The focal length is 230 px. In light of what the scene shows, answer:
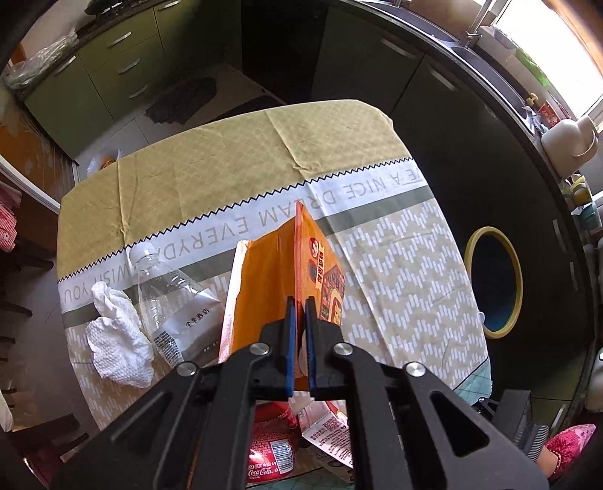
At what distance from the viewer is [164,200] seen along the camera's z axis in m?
0.25

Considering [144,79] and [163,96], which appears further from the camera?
[163,96]

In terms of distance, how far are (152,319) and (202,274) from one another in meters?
0.08

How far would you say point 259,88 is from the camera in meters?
1.23

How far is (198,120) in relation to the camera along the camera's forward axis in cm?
115.1

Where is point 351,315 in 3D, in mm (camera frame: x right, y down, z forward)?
(57, 74, 242)

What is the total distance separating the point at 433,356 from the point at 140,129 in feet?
5.64

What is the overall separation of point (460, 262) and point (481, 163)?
20.33 inches

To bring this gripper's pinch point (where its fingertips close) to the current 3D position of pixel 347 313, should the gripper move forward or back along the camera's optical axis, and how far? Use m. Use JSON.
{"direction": "forward", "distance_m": 0.112}

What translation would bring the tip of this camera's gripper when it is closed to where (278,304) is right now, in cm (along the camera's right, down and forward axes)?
(-1.2, -0.1, 0.4)

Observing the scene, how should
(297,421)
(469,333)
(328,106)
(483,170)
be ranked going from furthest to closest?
(483,170)
(328,106)
(469,333)
(297,421)

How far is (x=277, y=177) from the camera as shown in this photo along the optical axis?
0.28 metres

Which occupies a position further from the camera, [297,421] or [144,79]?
[144,79]

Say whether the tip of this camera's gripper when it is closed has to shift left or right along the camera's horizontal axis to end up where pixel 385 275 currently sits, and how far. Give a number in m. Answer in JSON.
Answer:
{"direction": "right", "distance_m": 0.101}

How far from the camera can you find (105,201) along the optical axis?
0.24 m

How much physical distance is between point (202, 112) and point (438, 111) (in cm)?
128.0

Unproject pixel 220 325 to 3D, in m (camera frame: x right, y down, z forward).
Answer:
(-0.070, 0.070, 0.190)

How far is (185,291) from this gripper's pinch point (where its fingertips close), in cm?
13.1

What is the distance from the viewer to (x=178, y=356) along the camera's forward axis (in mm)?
180

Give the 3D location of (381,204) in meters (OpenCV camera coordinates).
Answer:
(0.106, -0.055, 0.284)

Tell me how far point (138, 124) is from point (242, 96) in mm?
720

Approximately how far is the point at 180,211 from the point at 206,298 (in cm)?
11.9

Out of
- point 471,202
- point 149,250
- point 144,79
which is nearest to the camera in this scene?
point 149,250

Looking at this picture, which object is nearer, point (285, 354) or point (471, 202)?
point (285, 354)

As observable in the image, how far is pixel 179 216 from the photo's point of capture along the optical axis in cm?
24.9

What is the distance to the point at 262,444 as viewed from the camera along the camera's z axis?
15.9 cm

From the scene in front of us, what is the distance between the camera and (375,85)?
0.65 m
